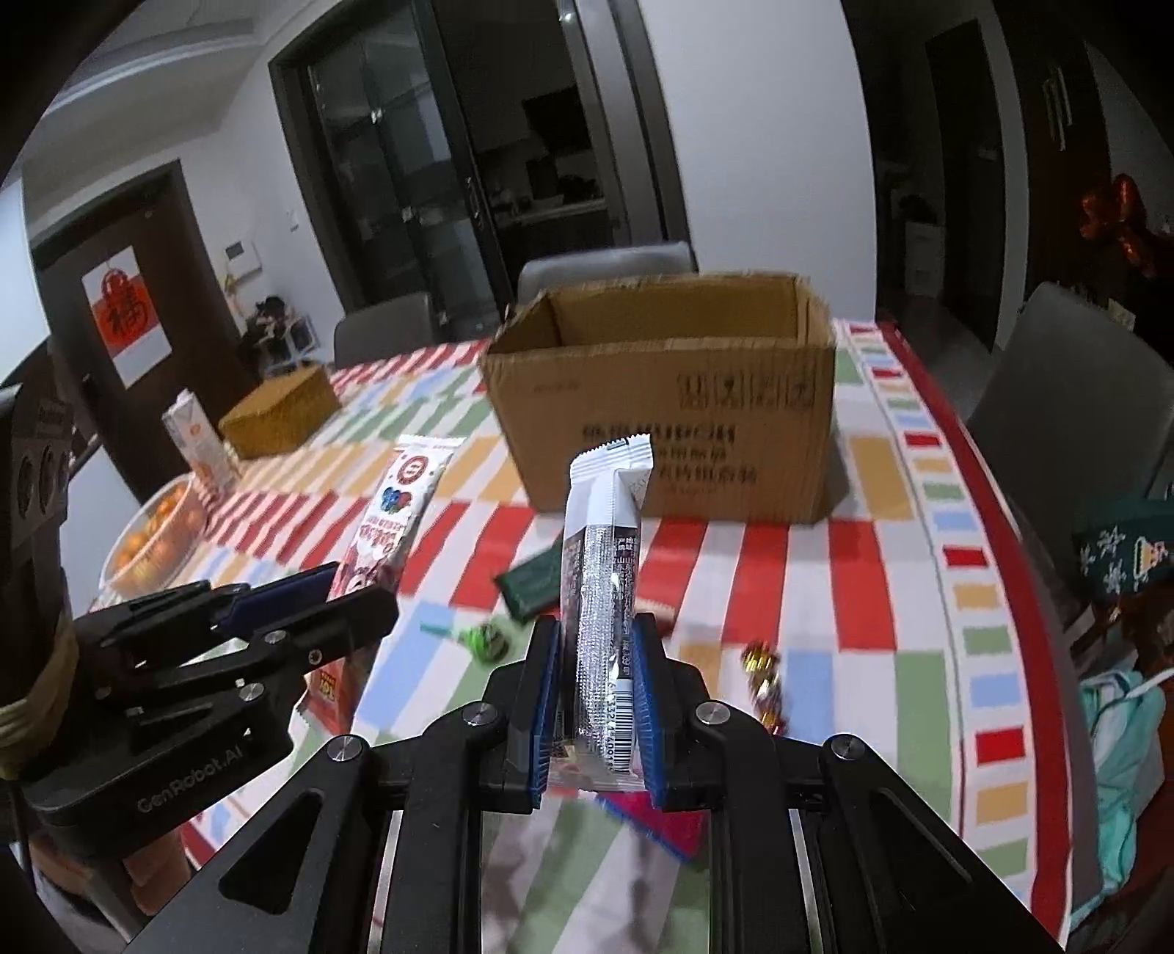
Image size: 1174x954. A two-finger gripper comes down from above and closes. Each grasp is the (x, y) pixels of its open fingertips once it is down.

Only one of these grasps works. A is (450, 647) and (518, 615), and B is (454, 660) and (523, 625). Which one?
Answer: B

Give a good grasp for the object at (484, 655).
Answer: [[448, 666], [533, 628]]

